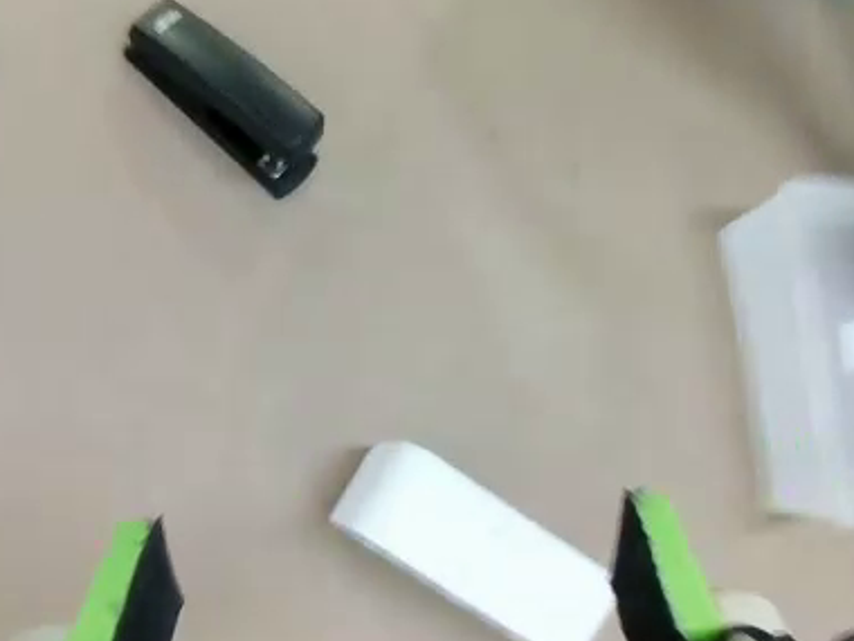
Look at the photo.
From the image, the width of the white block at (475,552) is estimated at 2 inches.
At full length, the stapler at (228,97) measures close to 5 inches.
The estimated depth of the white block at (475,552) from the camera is 14 inches.
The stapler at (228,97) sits 15 inches from the camera.
